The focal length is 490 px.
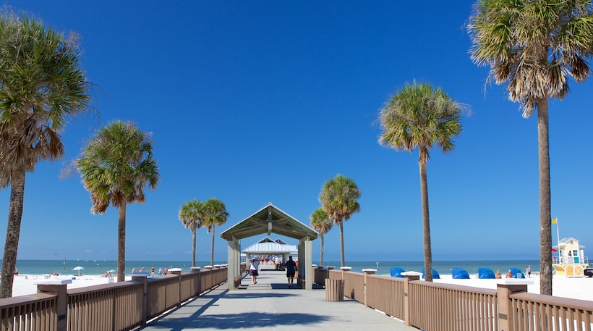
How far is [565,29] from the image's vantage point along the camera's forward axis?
377 inches

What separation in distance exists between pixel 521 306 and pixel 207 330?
19.4 ft

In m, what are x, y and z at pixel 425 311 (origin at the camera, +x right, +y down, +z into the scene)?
(2.40, 2.73, 9.32)

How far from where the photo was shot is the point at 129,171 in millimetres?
17191

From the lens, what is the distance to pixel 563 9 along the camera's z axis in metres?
9.45

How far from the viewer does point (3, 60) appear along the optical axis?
8.77m

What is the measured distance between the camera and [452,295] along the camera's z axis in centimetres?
804

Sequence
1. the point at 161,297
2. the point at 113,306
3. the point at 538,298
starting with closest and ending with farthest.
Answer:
the point at 538,298 → the point at 113,306 → the point at 161,297

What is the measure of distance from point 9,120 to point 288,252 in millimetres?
30609

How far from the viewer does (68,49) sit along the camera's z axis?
9.63 metres

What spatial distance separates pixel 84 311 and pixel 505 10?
364 inches

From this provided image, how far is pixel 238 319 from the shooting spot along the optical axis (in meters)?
11.4

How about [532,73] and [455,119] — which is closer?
[532,73]

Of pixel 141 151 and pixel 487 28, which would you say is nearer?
pixel 487 28

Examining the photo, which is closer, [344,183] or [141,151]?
[141,151]

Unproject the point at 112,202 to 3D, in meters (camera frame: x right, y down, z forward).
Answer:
(-6.58, 1.32, 17.27)

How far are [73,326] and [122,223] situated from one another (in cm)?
1098

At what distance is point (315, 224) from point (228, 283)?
2793 cm

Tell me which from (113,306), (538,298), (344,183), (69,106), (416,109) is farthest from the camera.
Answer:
(344,183)

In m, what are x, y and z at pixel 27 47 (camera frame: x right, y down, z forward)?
(-5.09, -2.23, 9.06)

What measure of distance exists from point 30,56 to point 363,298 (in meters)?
11.2

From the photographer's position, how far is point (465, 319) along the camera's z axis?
7.54 meters

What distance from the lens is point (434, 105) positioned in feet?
55.1
